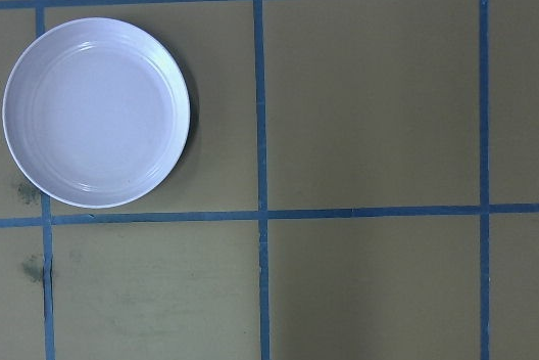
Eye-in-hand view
> Can the hand, opened 10 cm, get around the lavender plate? (yes/no)
No.
> what depth is the lavender plate at
Answer in centimetres.
51.6 cm.
